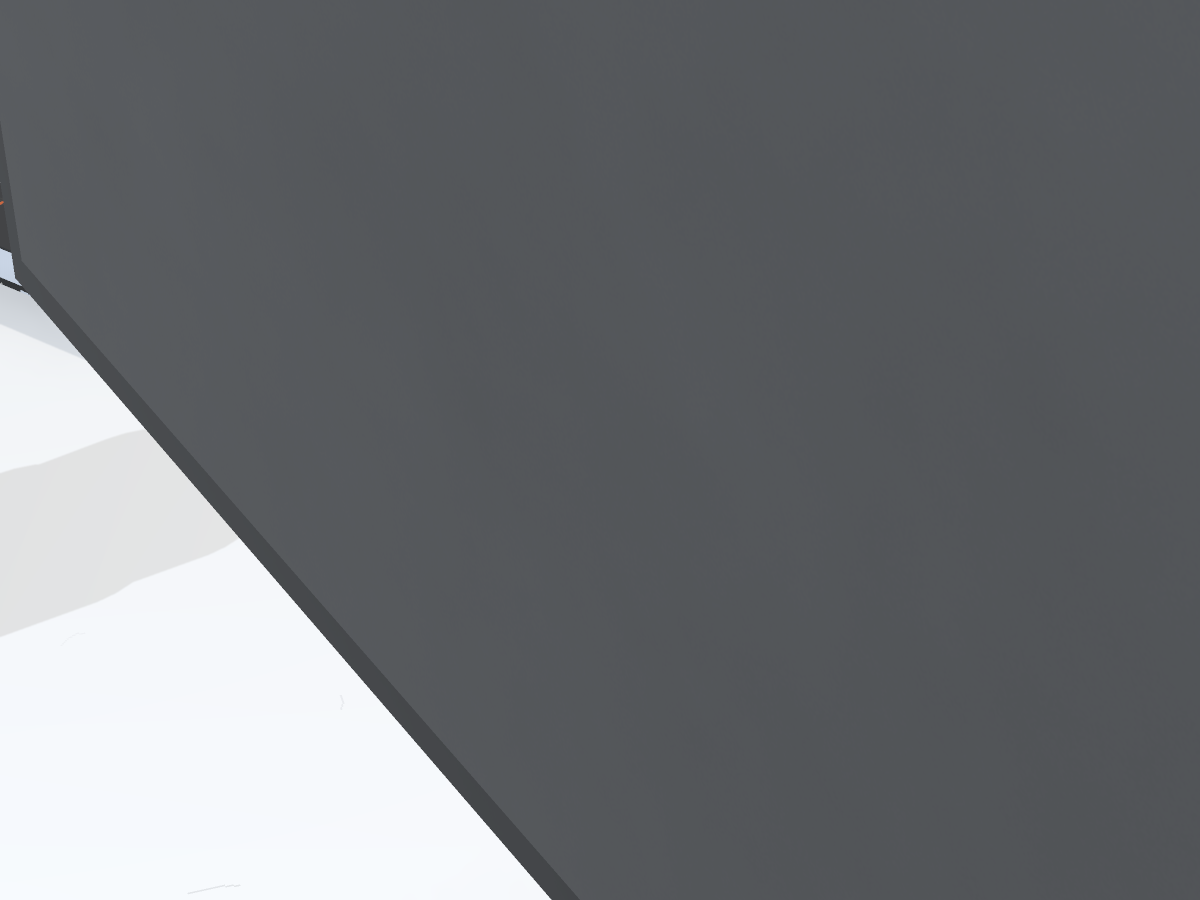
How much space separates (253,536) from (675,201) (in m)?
0.256

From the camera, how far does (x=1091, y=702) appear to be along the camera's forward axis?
0.374 metres

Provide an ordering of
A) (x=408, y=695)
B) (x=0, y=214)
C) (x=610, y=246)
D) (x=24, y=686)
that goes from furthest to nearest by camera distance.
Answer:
(x=0, y=214) → (x=24, y=686) → (x=408, y=695) → (x=610, y=246)

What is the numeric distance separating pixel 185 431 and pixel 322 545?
0.073 meters

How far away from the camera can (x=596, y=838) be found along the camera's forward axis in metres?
0.538

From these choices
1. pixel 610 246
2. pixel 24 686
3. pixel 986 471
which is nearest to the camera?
pixel 986 471

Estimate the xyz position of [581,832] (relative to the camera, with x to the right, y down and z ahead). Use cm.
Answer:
(-0.4, 7.6, 54.3)

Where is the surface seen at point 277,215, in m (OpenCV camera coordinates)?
(-0.067, -0.049, 0.569)

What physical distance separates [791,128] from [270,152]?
0.197 meters

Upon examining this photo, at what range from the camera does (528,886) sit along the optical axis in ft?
2.407

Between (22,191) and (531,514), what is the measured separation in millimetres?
261

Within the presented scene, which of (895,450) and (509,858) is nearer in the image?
(895,450)

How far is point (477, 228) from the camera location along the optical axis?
48.9 centimetres

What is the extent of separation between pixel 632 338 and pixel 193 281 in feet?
0.663

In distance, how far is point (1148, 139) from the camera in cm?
32.4

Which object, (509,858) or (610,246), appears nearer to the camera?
(610,246)

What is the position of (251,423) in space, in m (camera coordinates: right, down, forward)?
(-0.080, -0.006, 0.627)

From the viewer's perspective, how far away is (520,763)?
55.8 cm

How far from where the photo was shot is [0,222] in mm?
960

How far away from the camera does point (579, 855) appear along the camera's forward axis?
0.548 m

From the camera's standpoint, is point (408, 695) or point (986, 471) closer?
point (986, 471)

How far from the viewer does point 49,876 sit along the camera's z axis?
2.416 feet

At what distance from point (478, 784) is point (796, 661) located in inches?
6.20
